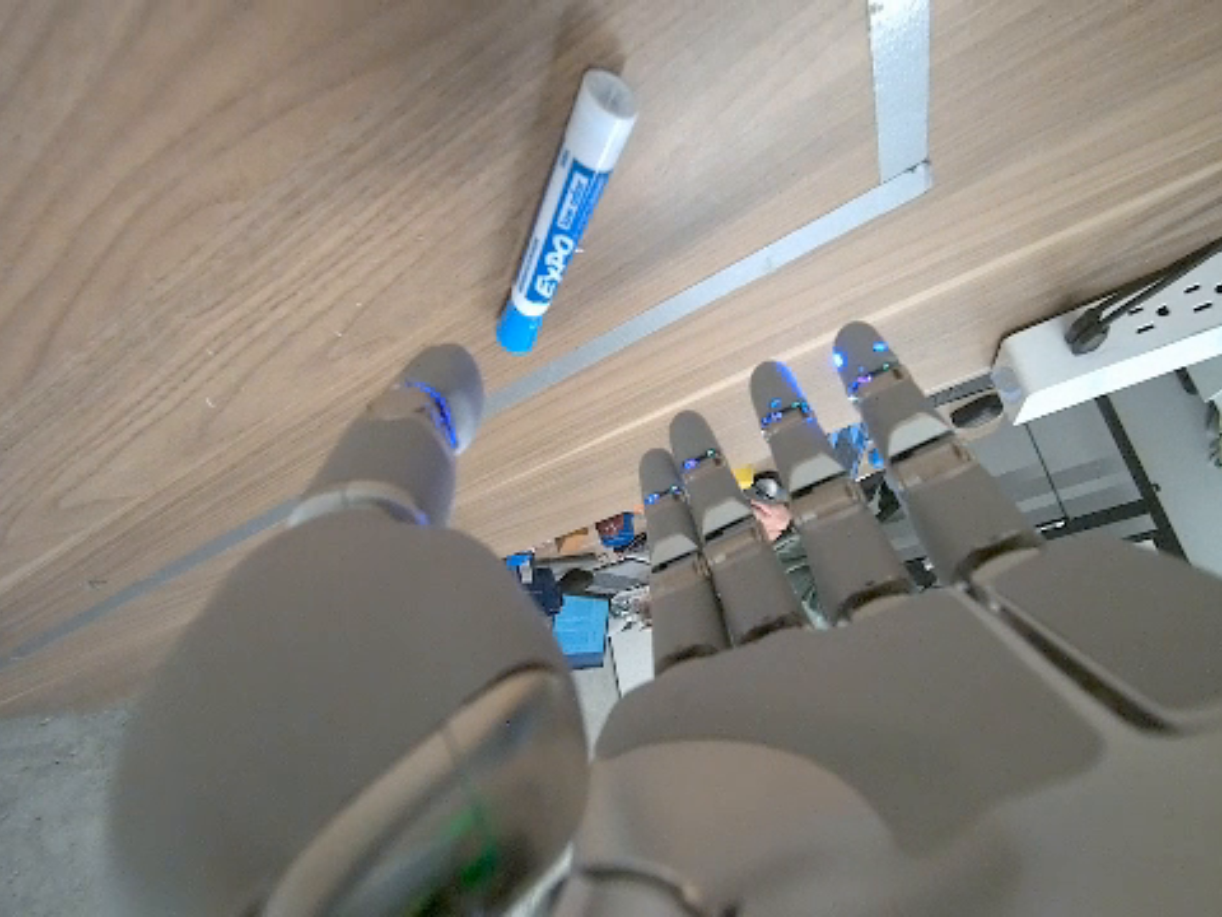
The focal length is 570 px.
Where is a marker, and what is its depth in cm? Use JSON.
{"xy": [561, 212], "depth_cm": 20.3}
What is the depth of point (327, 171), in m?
0.19
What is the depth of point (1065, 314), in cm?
38.7
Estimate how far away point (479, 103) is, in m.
0.18
